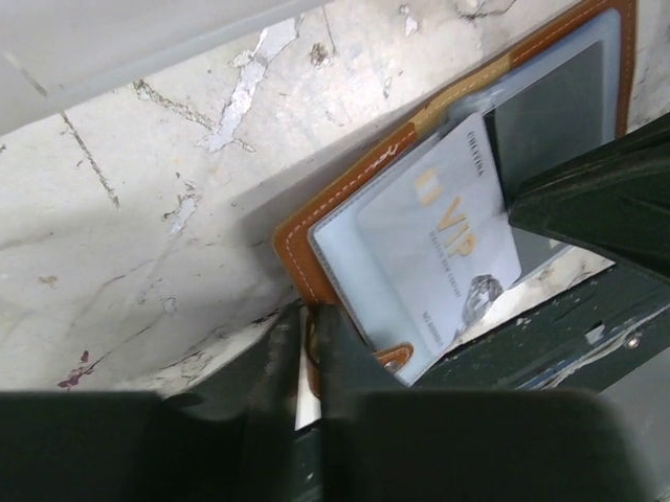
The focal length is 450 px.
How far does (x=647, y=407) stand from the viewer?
411 mm

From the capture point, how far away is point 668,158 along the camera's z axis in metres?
0.127

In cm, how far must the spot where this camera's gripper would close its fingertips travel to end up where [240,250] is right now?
3.1

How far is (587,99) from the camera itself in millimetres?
172

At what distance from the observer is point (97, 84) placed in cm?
7.6

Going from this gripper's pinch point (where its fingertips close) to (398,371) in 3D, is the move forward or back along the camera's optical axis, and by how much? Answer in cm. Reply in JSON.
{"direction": "forward", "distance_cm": 2.8}

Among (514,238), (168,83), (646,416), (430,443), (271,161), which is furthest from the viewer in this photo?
(646,416)

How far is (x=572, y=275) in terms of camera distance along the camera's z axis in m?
0.243

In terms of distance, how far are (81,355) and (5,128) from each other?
0.268 feet

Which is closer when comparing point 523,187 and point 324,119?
point 324,119

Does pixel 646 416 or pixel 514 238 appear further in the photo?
pixel 646 416

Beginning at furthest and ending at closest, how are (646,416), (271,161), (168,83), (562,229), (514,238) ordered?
(646,416) > (514,238) > (562,229) > (271,161) > (168,83)

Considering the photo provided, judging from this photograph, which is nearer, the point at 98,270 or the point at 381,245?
the point at 98,270

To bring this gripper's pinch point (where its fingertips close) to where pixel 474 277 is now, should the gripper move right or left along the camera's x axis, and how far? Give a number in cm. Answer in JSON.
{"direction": "right", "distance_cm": 6.3}

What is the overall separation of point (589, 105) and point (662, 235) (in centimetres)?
6.0

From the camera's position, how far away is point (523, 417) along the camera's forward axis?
0.033 meters

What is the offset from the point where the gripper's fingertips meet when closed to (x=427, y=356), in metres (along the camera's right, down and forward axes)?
(0.045, 0.022, 0.035)

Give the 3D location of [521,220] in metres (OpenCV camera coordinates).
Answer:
(0.068, -0.011, 0.164)

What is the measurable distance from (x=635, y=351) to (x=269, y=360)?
1.115 feet

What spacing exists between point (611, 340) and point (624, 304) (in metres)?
0.030

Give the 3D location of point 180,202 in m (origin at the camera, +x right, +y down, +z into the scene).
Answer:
(-0.043, -0.013, 0.125)

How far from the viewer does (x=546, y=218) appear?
6.22 inches

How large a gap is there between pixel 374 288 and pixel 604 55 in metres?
0.122

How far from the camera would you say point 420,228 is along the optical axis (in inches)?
6.19

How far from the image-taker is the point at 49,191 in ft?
0.358

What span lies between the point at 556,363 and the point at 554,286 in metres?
0.072

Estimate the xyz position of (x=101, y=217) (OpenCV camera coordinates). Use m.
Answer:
(-0.061, -0.009, 0.117)
